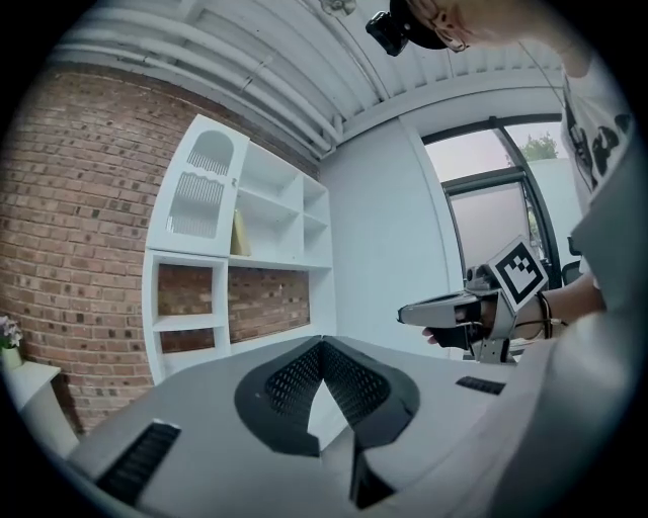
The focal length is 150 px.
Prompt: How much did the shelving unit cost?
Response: Can't tell from the photo.

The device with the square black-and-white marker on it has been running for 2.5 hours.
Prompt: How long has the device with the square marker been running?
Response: 2.5 hours

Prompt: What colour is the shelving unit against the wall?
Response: The shelving unit is white.

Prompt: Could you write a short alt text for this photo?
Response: A fisheye view from a gripper shows a person beside a shelving unit in a room with a brick wall.

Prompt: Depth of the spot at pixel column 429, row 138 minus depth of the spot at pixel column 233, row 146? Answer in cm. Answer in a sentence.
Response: I'd say 60.7 cm.

